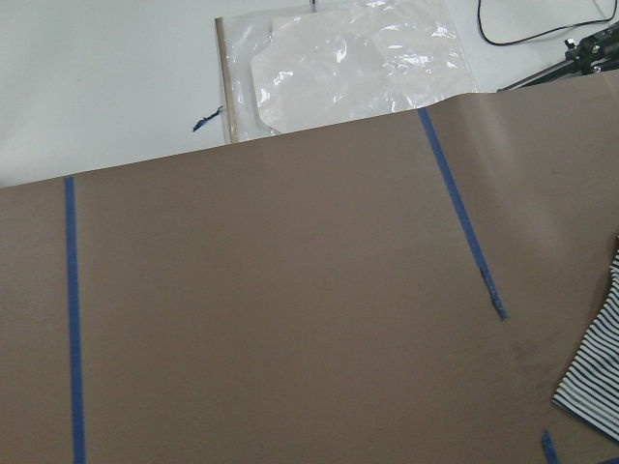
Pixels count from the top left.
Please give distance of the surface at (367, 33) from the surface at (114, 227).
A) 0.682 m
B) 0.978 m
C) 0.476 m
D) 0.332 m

C) 0.476 m

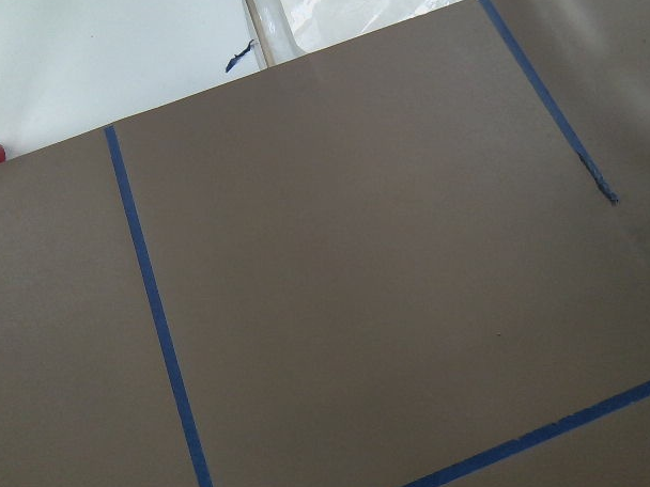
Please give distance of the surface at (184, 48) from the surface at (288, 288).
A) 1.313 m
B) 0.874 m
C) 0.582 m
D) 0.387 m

D) 0.387 m

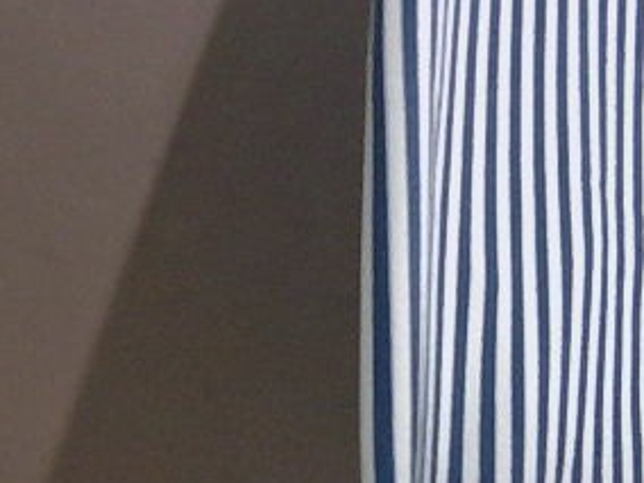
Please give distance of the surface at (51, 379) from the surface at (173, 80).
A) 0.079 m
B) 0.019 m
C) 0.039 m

A) 0.079 m

